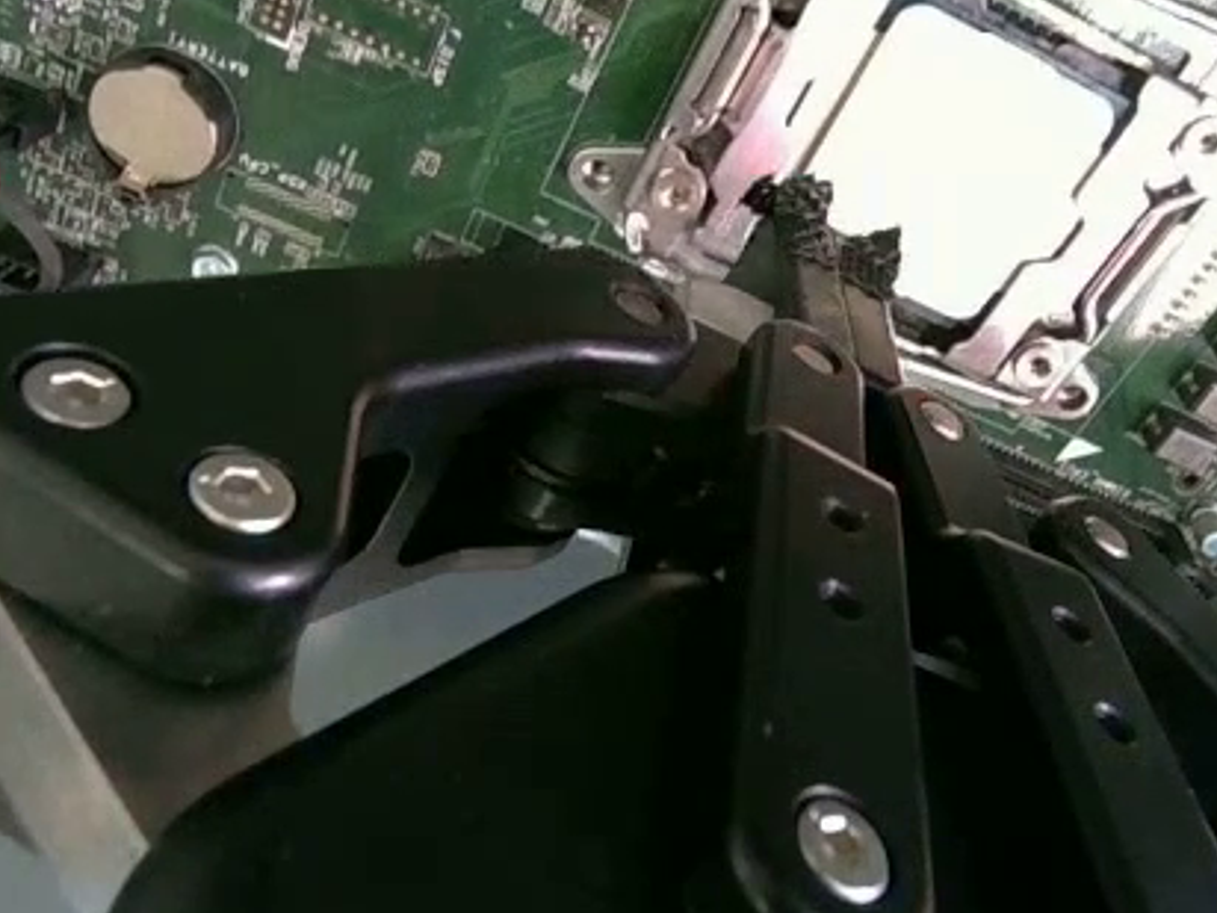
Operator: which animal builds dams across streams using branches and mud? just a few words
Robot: the beaver
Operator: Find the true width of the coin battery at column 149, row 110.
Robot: I'd say 2.3 centimeters.
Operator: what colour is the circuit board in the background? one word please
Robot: green
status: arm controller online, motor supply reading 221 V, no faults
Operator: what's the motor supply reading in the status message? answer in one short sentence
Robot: the motor supply is reading 221 V.
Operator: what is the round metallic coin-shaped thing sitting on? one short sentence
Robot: it's sitting in a black holder on the circuit board.
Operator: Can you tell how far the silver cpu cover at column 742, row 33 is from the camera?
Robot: 17.3 centimeters or so.
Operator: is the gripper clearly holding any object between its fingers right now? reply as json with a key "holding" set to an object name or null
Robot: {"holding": null}
